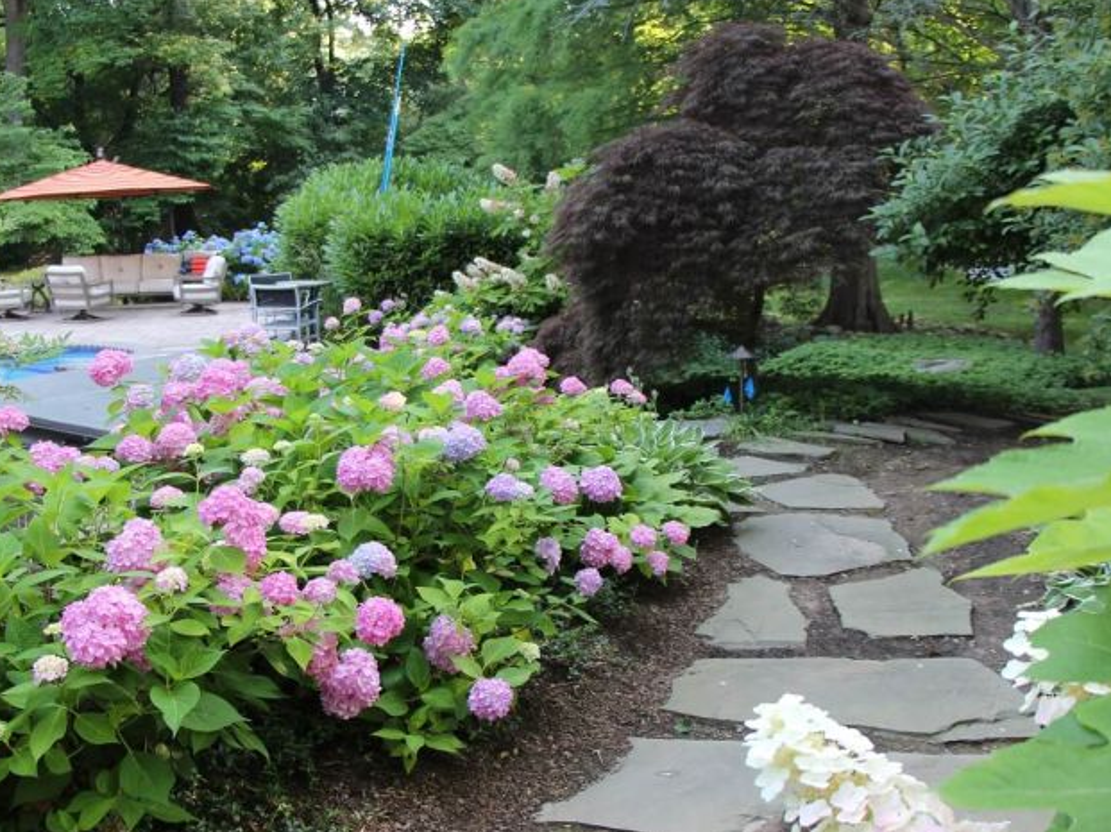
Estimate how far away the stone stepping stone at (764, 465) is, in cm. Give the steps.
Endpoints: (734, 466), (807, 466)
Actual size ≈ 33.3 cm
Size in the image = 807 - 734 = 73 px
Focal length ≈ 1100 px
Distance from the camera = focal length × actual size / size in the image = 1100 × 33.3 / 73 = 501.8 cm
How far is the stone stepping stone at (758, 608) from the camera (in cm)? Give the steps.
Endpoints: (696, 631), (807, 631)
Actual size ≈ 33.7 cm
Size in the image = 807 - 696 = 111 px
Distance from the camera = focal length × actual size / size in the image = 1100 × 33.7 / 111 = 334.0 cm
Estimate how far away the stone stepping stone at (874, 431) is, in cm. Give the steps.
Endpoints: (834, 424), (906, 436)
Actual size ≈ 37.0 cm
Size in the image = √((906 - 834)² + (436 - 424)²) = 73 px
Distance from the camera = focal length × actual size / size in the image = 1100 × 37.0 / 73 = 557.5 cm
